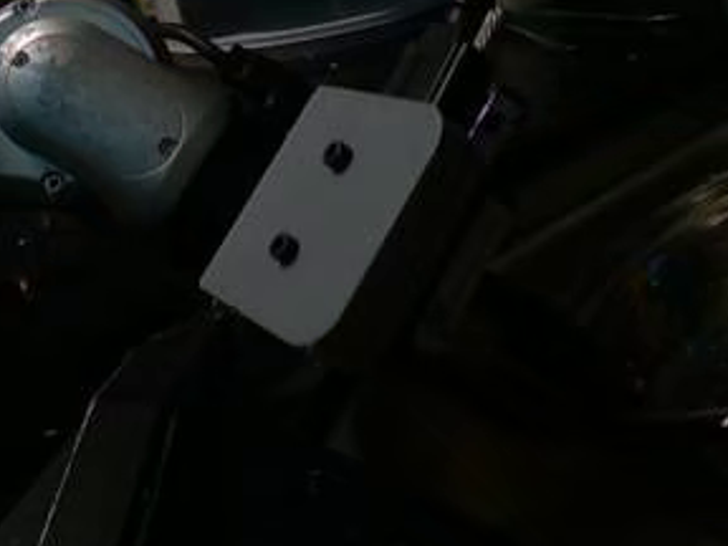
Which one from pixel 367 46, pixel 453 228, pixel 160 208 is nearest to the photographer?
pixel 453 228

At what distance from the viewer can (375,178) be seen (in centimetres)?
17.2

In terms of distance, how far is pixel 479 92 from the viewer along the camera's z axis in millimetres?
201

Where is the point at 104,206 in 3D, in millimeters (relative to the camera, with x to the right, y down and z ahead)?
(-61, -16, 246)

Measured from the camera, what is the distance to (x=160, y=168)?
23.4 cm

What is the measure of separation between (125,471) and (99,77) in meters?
0.174

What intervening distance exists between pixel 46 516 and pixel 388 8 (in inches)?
24.21

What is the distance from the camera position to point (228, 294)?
18.1cm

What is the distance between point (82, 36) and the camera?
24.2 cm

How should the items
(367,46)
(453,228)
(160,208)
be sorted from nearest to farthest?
(453,228) < (160,208) < (367,46)

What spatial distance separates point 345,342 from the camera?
0.543 feet

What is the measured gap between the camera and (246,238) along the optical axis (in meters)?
0.185

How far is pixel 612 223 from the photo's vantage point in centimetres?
41.5

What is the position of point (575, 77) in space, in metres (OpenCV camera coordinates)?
(0.101, -0.094, 0.485)

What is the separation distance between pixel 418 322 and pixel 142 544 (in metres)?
0.105

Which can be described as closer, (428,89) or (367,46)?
(428,89)

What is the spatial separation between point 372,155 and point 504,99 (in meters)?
0.044

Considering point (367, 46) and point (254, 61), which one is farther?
point (367, 46)

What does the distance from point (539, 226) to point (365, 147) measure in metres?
0.238

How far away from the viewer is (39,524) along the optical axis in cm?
7.8

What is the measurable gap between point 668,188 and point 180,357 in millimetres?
375

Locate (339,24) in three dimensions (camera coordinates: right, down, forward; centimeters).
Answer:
(-1.5, -16.0, 65.4)
